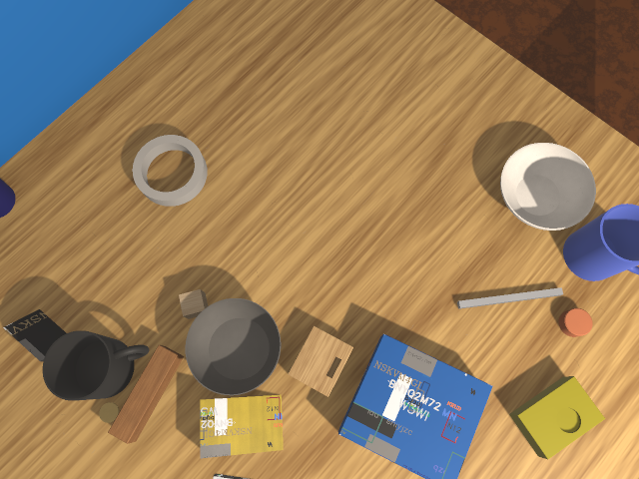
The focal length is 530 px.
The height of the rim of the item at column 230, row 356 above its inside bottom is 4.5 cm.
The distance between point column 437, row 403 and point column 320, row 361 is 15.0 cm.
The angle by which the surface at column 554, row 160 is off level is 48°.
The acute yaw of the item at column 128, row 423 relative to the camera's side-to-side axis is 63°.
